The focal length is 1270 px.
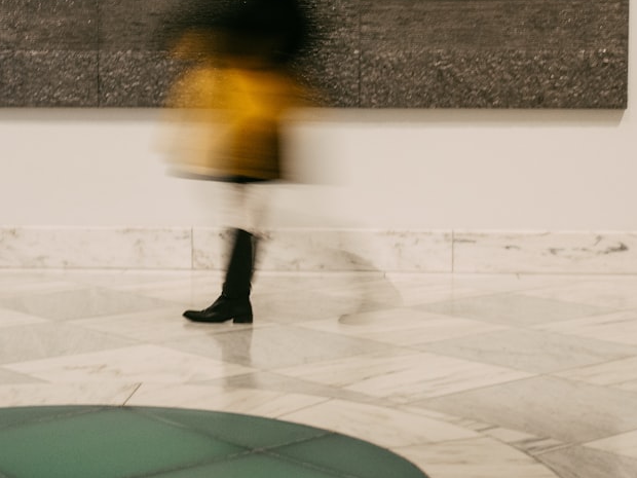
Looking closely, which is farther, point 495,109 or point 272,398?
point 495,109

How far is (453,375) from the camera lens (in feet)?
15.1

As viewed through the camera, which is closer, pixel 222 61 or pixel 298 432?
pixel 298 432

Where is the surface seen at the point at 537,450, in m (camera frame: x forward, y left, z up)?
(3.60, -0.61, -0.59)

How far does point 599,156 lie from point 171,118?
2481 millimetres

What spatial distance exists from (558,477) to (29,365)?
2.20 metres

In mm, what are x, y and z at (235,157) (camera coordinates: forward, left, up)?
(5330, 349, 343)

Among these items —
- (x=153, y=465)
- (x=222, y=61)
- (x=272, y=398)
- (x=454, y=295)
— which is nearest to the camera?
(x=153, y=465)

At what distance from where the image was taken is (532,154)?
734cm

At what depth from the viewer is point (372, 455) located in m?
3.47

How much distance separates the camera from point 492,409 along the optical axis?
409cm

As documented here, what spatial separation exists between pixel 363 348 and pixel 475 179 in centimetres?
249

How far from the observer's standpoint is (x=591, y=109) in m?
7.29

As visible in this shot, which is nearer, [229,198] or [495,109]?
[229,198]

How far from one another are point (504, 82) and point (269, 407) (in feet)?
12.4

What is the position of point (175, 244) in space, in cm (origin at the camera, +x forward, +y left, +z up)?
(735, 84, -3)

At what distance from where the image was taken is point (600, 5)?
7.23 metres

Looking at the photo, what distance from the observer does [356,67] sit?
729 centimetres

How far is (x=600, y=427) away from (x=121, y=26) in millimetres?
4365

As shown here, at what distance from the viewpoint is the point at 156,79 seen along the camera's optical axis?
24.0ft

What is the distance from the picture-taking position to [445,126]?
7.33 metres

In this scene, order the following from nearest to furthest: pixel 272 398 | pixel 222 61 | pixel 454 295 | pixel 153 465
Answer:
pixel 153 465 < pixel 272 398 < pixel 222 61 < pixel 454 295

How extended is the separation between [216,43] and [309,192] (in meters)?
2.20
